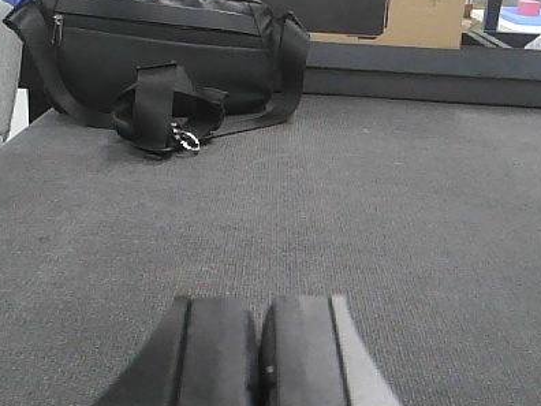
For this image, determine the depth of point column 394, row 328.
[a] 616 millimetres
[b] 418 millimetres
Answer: b
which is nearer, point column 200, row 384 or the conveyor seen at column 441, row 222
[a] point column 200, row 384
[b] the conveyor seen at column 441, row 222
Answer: a
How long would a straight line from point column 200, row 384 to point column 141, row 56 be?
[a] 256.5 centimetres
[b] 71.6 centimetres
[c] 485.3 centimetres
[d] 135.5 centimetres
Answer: b
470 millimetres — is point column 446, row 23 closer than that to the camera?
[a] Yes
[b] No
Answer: b
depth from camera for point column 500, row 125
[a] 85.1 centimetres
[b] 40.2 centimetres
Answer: a
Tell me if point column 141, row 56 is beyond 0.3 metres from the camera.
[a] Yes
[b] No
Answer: a
